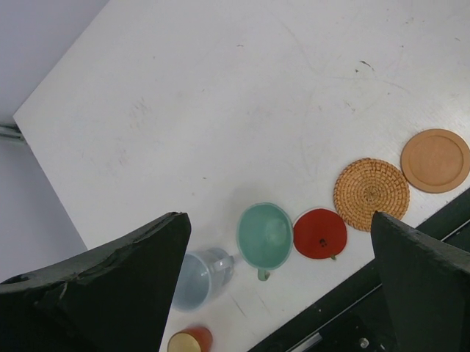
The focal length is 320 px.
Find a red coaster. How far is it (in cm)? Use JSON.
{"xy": [321, 236], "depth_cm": 49.0}
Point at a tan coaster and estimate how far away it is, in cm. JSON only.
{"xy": [371, 191], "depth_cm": 46.7}
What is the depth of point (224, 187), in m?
0.546
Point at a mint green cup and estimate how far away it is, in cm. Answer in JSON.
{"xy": [264, 237], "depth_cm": 50.9}
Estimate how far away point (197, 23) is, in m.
0.576
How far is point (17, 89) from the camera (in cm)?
67.3
